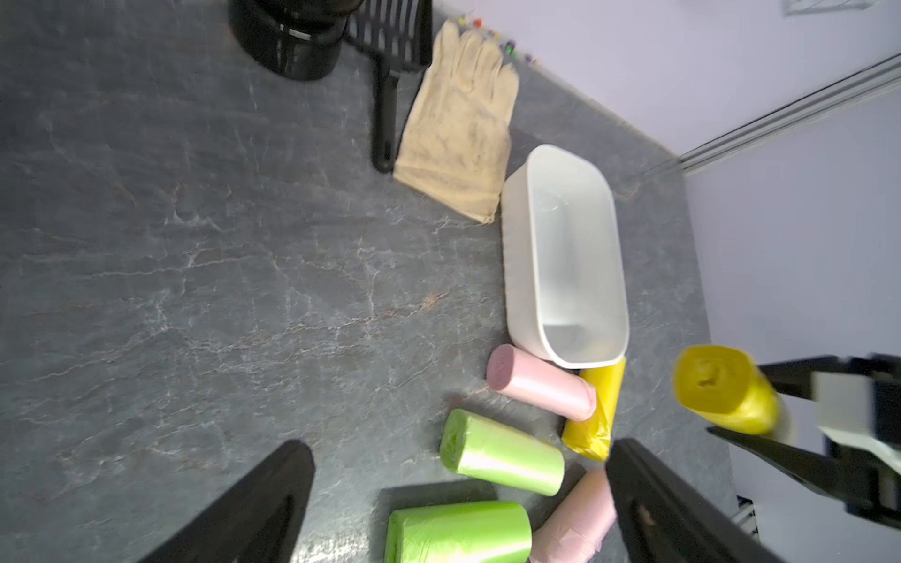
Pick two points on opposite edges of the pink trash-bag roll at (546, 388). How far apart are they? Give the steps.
True size ≈ 13.7 cm
Opposite edges: (488, 361), (594, 411)
Apparent size = sqrt((594 - 488)^2 + (411 - 361)^2) = 117 px
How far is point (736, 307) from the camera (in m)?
0.674
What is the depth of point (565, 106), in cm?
53.6
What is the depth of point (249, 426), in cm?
23.4
